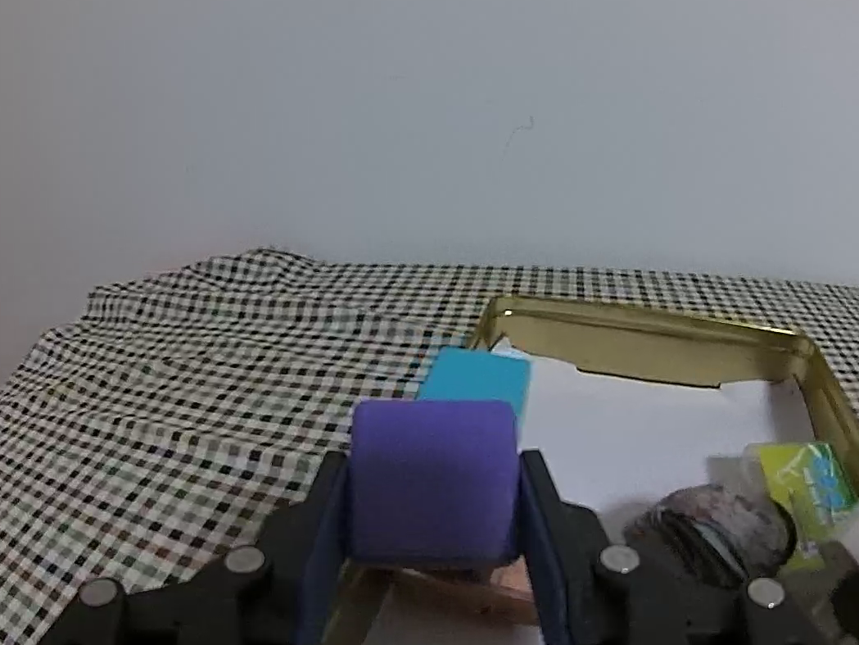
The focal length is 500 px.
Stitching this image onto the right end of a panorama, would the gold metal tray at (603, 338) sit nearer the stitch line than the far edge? No.
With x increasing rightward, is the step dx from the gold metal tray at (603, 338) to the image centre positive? No.
